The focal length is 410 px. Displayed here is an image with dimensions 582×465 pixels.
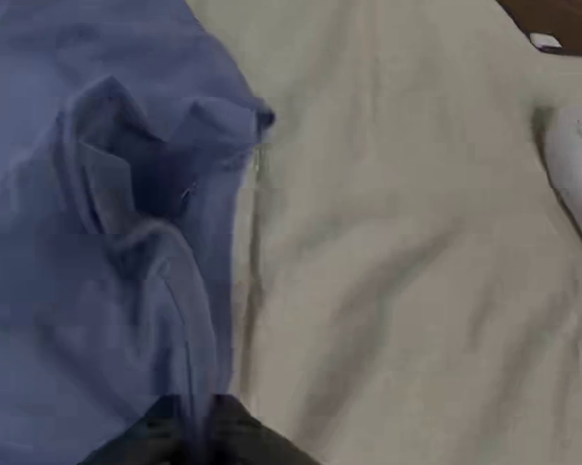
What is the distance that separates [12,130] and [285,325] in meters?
0.201

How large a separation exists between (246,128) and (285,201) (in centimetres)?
4.9

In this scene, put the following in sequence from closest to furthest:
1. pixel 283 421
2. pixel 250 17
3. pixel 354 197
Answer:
pixel 283 421 → pixel 354 197 → pixel 250 17

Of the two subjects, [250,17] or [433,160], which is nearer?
[433,160]

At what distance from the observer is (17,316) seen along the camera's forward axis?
168 millimetres

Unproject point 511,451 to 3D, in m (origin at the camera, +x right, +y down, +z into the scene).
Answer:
(0.118, 0.107, 0.170)

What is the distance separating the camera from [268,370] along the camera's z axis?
175 mm

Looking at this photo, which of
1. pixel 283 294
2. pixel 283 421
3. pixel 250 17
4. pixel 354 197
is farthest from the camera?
pixel 250 17

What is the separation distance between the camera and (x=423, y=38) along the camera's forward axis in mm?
271

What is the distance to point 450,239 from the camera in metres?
0.210

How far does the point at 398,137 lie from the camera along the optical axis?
0.760 feet

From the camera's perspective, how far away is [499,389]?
183 millimetres

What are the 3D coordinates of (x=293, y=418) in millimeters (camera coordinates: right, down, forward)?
(4, 82, 169)

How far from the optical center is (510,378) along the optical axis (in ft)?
0.609

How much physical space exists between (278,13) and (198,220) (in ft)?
0.559

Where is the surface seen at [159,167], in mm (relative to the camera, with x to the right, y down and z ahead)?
(-69, -35, 206)

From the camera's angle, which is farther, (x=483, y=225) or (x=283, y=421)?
(x=483, y=225)

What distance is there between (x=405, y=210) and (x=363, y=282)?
0.155ft

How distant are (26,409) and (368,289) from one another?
17.7cm

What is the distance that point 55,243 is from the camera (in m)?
0.181

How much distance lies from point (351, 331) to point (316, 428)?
1.85 inches

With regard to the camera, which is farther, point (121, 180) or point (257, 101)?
point (257, 101)

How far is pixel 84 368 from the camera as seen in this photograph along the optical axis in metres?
0.164
